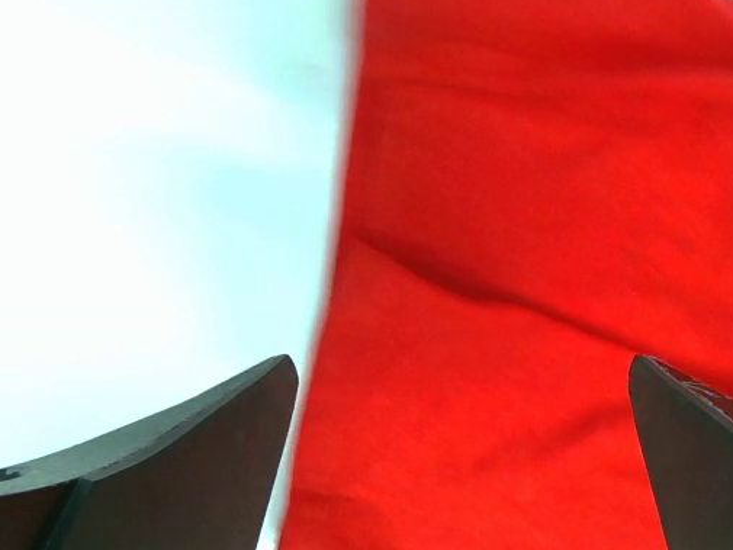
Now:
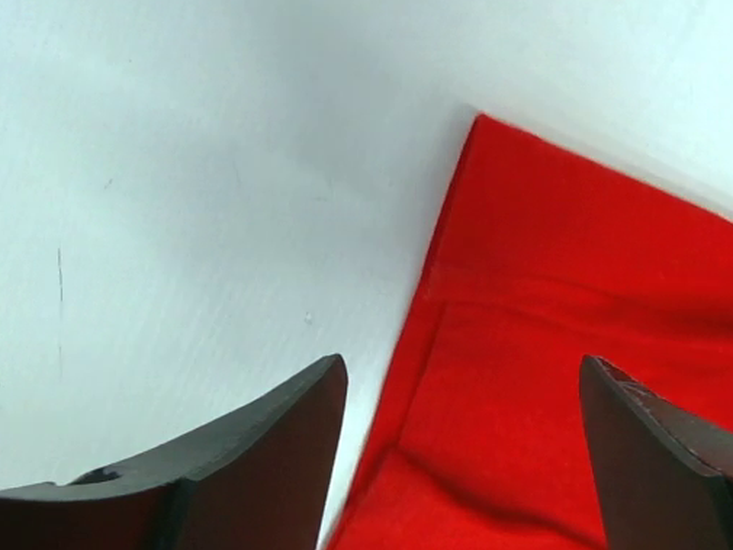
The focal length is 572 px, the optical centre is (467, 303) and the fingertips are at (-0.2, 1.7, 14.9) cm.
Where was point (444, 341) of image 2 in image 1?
[389, 123]
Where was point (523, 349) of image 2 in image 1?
[465, 121]
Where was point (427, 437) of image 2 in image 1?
[387, 223]
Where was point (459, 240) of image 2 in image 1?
[382, 12]
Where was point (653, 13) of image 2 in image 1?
out of view
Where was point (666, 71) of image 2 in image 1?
out of view
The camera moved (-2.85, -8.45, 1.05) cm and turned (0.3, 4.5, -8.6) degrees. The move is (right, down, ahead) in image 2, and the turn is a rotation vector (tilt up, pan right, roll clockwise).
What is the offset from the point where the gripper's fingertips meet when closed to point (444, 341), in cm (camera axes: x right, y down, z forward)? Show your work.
In image 1: (389, 123)
Lens distortion: small
With the camera's turn undone = (389, 123) rotated by (-0.3, -4.5, 8.6) degrees = (371, 111)
Disparity in y = 111 − 341 = -230 px
Pixels from centre = 111 − 303 = -192 px
Depth = (focal length × move down − pixels from centre × move ahead) / disparity = (572 × (-8.45) − (-192) × 1.05) / (-230) = (-4833.4 − (-201.6)) / (-230) = -4631.8 / (-230) = 20.1 cm
Right of the camera = (x − centre x) × depth / focal length = (444 − 467) × 20.1 / 572 = -0.8 cm
Down from the camera = (y − centre y) × depth / focal length = (341 − 303) × 20.1 / 572 = 1.3 cm
From the fingertips = (right, down, depth) − fingertips = (-0.8, 1.3, 20.1) − (-0.2, 1.7, 14.9) = (-0.6, -0.4, 5.2) cm
Would closing now pinch that exact spot? no
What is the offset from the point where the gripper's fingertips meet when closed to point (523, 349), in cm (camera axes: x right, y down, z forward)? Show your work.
In image 1: (465, 121)
Lens distortion: small
With the camera's turn undone = (465, 121) rotated by (-0.3, -4.5, 8.6) degrees = (447, 122)
Disparity in y = 122 − 349 = -227 px
Pixels from centre = 122 − 303 = -181 px
Depth = (focal length × move down − pixels from centre × move ahead) / disparity = (572 × (-8.45) − (-181) × 1.05) / (-227) = (-4833.4 − (-190.05)) / (-227) = -4643.35 / (-227) = 20.5 cm
Right of the camera = (x − centre x) × depth / focal length = (523 − 467) × 20.5 / 572 = 2.0 cm
Down from the camera = (y − centre y) × depth / focal length = (349 − 303) × 20.5 / 572 = 1.6 cm
From the fingertips = (right, down, depth) − fingertips = (2.0, 1.6, 20.5) − (-0.2, 1.7, 14.9) = (2.2, -0.1, 5.6) cm
Would closing now pinch that exact spot? no
